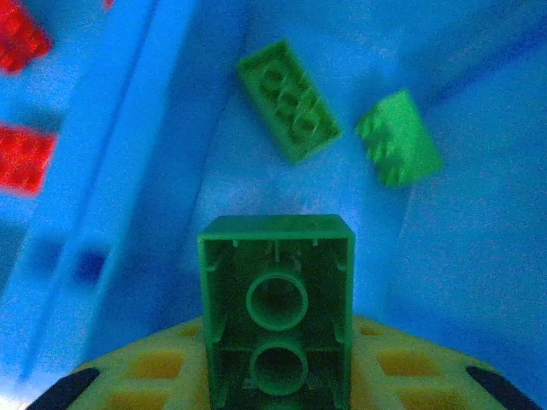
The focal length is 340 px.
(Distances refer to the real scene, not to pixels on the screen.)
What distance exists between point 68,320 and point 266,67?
0.16 meters

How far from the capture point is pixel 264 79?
185 mm

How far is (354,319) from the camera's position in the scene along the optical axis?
8.7 cm

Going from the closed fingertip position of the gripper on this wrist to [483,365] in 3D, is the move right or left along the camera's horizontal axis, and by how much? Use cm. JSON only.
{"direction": "right", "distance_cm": 3.9}

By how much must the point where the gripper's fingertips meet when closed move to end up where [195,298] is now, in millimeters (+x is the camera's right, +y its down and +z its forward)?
(-47, 17, 97)

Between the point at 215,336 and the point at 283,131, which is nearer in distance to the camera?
the point at 215,336

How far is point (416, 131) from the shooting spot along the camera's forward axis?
18.0cm

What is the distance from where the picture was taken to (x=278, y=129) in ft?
0.61

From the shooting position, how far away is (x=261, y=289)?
0.08 meters

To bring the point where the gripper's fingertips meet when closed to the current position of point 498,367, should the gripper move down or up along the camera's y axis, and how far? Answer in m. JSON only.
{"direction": "down", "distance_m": 0.024}

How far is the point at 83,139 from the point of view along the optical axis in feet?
0.27

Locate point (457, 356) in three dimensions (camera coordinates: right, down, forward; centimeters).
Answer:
(3.6, 3.0, 6.6)

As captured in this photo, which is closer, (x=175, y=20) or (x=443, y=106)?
(x=175, y=20)

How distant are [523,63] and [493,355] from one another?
124 millimetres

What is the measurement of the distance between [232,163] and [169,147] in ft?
0.31

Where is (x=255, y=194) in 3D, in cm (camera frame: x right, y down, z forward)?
(-1.2, -0.8, 19.9)

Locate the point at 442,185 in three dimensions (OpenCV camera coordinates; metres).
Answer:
(0.092, -0.012, 0.183)

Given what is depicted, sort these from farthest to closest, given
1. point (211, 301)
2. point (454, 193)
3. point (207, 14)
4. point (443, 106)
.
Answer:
1. point (443, 106)
2. point (454, 193)
3. point (207, 14)
4. point (211, 301)

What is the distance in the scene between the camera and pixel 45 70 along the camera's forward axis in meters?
0.19

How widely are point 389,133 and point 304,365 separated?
0.14m

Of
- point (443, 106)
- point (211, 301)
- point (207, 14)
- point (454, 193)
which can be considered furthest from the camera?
point (443, 106)

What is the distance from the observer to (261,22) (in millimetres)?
206

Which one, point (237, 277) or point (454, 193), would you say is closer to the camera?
point (237, 277)

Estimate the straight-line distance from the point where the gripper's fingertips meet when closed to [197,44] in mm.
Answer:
90

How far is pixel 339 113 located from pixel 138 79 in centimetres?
14.6

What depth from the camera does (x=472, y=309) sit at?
13.9 centimetres

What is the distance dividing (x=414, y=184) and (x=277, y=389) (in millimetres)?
167
